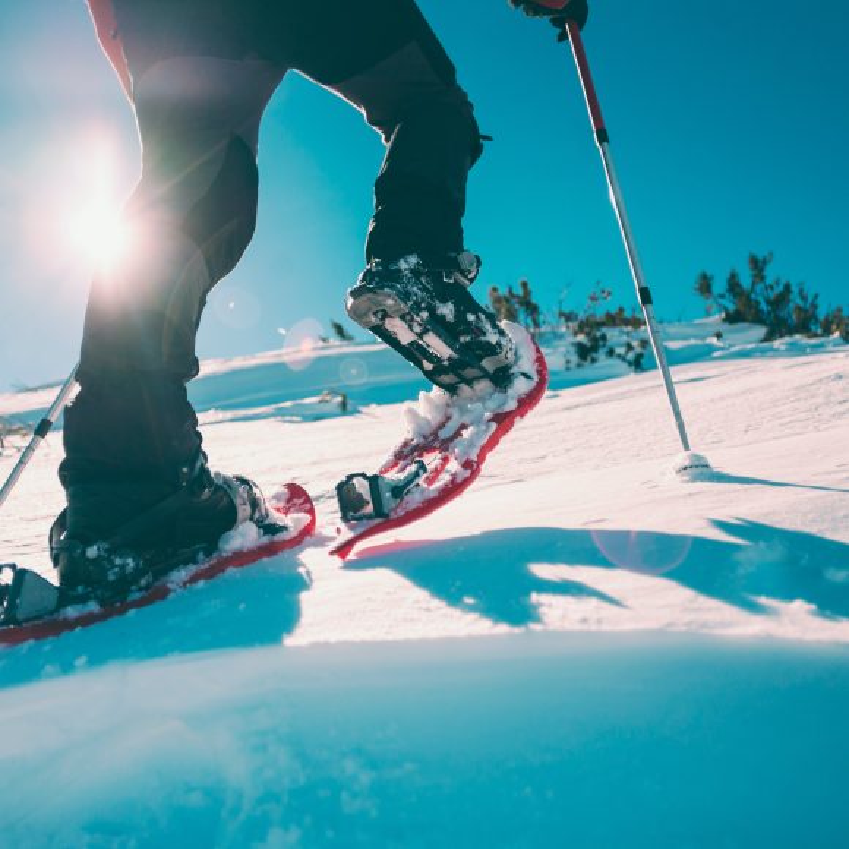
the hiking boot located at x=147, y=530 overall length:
0.3 m
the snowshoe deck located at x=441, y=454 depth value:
1.3 m
